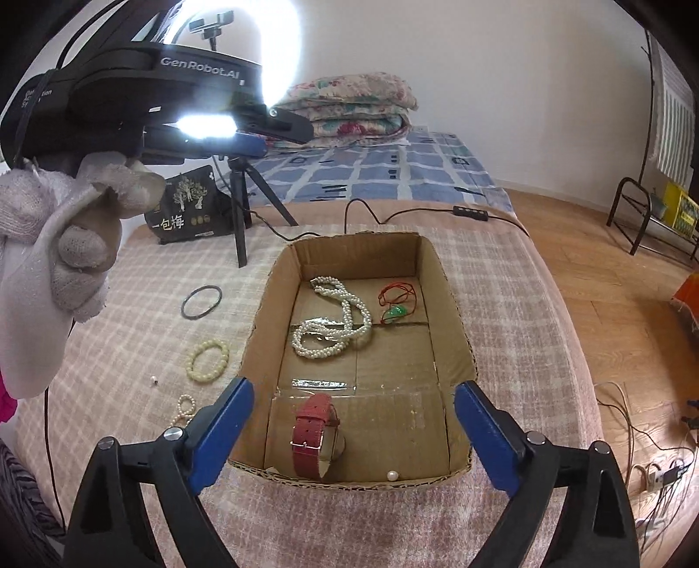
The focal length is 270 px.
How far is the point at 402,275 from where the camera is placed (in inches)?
13.28

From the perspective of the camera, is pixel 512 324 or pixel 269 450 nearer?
pixel 269 450

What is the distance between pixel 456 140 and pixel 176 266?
1244mm

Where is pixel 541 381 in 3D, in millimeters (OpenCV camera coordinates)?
(189, 77, 212)

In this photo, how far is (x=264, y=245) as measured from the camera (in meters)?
0.438

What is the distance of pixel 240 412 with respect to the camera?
0.313 ft

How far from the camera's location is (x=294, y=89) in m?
0.800

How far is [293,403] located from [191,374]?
13.3cm

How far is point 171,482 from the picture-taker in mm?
46

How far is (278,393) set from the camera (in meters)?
0.241

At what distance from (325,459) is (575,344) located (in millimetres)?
310

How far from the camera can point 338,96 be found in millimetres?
791

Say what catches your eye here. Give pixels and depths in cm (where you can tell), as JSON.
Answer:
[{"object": "cream bead bracelet", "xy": [208, 360]}, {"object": "black ring bangle", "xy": [201, 301]}, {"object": "white pearl necklace", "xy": [347, 316]}, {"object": "open cardboard box", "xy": [454, 317], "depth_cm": 21.8}, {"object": "small pearl bracelet", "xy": [183, 408]}, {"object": "green pendant", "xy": [396, 309], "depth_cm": 29.1}]

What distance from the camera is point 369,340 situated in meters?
0.277

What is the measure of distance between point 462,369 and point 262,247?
37.1cm

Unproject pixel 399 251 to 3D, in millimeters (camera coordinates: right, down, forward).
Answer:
(58, -64, 319)

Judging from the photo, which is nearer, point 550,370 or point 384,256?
point 550,370

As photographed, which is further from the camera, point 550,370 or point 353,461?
point 550,370
